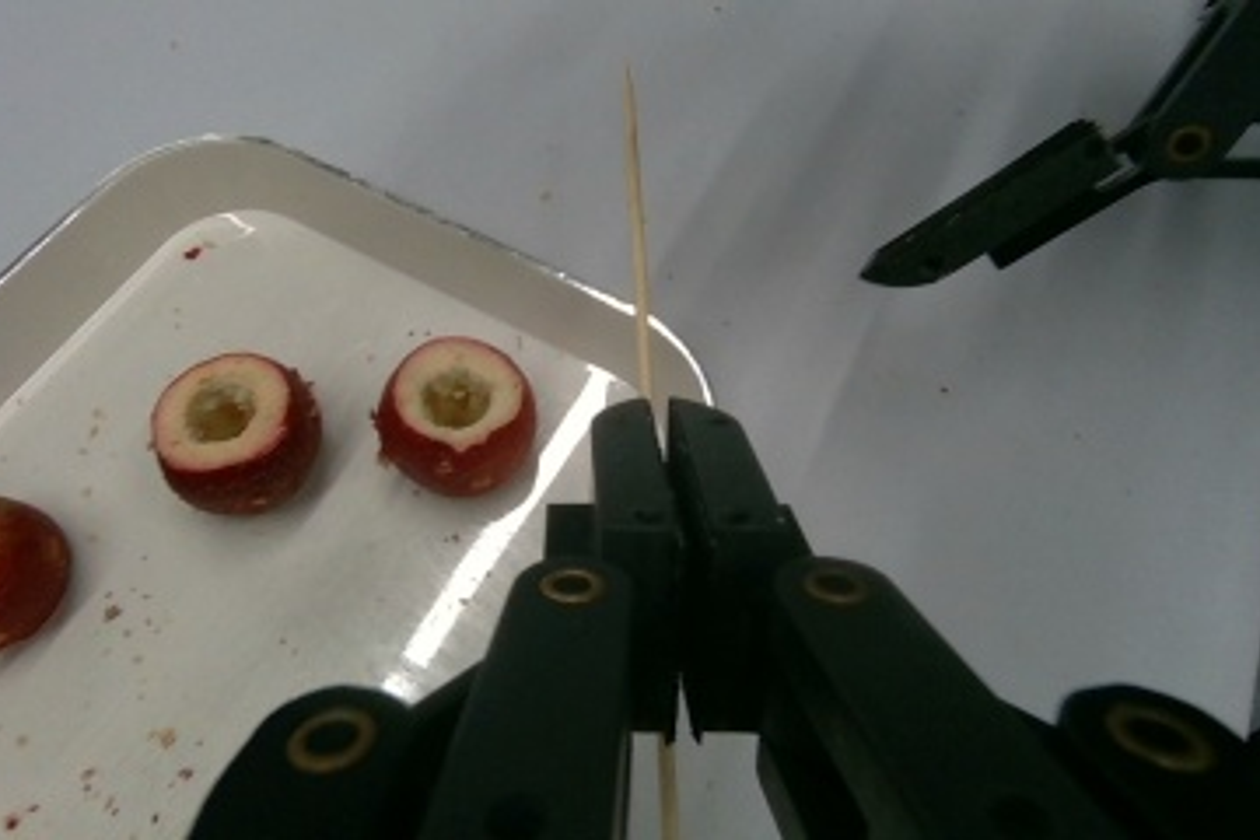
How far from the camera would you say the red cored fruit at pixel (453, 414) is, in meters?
The red cored fruit at pixel (453, 414) lies at roughly 0.147 meters from the camera.
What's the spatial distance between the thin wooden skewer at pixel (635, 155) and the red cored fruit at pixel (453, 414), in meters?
The distance separating the thin wooden skewer at pixel (635, 155) and the red cored fruit at pixel (453, 414) is roughly 0.096 meters.
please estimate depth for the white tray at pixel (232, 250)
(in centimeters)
The camera is separated from the white tray at pixel (232, 250) by 18.4 centimeters.
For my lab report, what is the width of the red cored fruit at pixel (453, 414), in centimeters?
Side to side, the width of the red cored fruit at pixel (453, 414) is about 3.0 centimeters.
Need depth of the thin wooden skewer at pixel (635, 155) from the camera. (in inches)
The thin wooden skewer at pixel (635, 155) has a depth from the camera of 7.9 inches.
